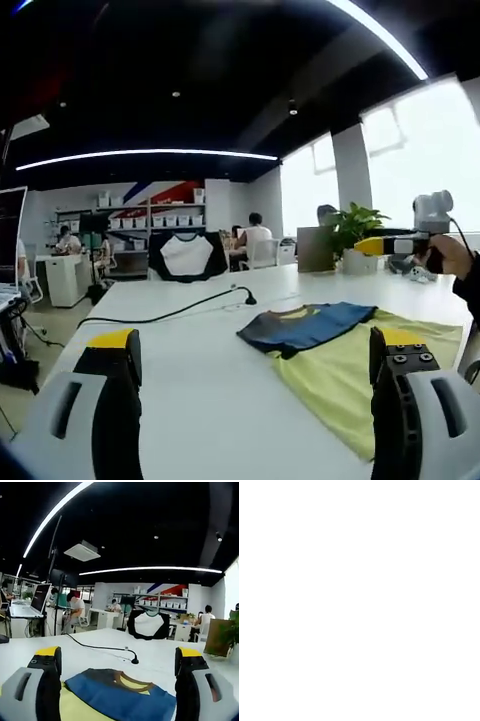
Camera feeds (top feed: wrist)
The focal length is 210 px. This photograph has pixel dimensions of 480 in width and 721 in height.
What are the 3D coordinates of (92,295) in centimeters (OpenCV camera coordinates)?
(-243.8, 90.2, 274.1)

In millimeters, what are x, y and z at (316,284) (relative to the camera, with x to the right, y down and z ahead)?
(323, 191, 840)

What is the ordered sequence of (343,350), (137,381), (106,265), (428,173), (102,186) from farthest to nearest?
(102,186) > (106,265) > (428,173) > (343,350) > (137,381)

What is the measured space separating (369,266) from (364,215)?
264 millimetres

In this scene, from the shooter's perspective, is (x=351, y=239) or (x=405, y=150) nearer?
(x=351, y=239)

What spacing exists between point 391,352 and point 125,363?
11.8cm

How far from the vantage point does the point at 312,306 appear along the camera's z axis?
56.7 centimetres

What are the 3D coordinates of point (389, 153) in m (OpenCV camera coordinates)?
(1.938, -1.145, 2.072)

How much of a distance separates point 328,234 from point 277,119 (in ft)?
8.756

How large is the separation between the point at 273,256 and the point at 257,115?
2211 millimetres

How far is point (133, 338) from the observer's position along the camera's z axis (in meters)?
0.097

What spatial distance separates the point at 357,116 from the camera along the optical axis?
2.363m

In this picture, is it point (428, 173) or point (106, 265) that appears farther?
point (106, 265)

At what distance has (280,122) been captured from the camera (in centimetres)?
301.9

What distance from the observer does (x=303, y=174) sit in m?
3.910

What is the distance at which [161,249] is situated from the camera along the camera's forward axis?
1187 mm

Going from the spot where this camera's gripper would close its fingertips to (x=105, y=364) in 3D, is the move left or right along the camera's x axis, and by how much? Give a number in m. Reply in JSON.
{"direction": "left", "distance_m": 0.067}

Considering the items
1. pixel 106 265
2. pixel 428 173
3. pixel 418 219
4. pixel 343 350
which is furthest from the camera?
pixel 106 265

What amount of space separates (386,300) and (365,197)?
8.197 ft

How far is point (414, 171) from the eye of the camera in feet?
5.811

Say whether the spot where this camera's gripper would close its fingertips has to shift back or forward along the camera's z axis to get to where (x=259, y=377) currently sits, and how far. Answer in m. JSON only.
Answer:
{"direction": "forward", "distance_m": 0.157}

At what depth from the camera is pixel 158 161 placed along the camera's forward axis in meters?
4.547

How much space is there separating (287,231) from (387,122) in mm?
3039

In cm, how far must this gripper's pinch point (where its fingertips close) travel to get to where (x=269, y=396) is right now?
20.4

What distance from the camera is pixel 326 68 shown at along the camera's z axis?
1.628 meters

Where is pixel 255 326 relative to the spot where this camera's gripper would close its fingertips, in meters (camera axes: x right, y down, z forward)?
(0.025, 0.150, 0.329)

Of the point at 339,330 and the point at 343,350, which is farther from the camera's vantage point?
the point at 339,330
